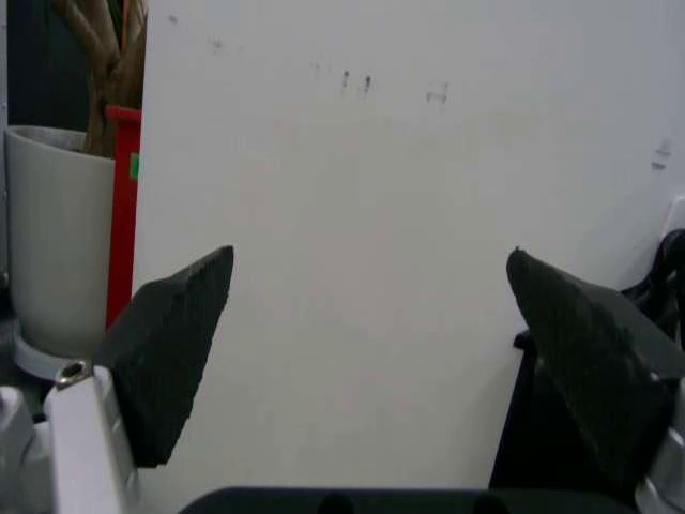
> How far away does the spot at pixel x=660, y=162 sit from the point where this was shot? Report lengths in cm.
42.7 centimetres
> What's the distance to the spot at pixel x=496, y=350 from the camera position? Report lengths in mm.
487 millimetres
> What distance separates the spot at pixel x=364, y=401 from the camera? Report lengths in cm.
52.7 centimetres
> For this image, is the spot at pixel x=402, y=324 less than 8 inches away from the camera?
nope
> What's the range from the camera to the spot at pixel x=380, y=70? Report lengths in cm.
46.4 centimetres
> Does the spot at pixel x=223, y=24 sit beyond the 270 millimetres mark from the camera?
yep
